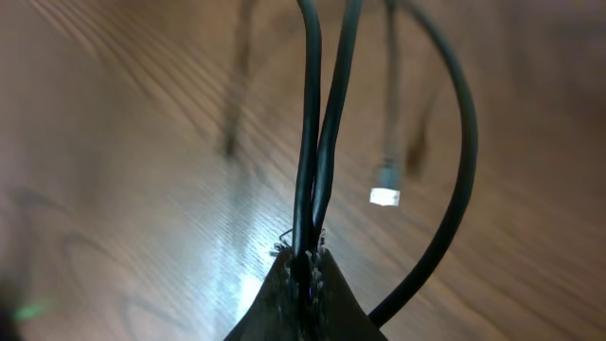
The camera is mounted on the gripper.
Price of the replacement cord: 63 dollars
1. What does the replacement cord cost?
The replacement cord costs 63 dollars.
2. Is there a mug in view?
No, I don't see a mug in the photo.
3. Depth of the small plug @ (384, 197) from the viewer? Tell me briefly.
The distance from the camera to the small plug @ (384, 197) is 28.0 cm.
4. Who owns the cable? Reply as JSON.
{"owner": null, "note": "can't tell from the photo"}
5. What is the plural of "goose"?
The plural of "goose" is "geese".
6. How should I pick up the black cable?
Grip it gently and lift slowly, without bending it sharply or yanking it.
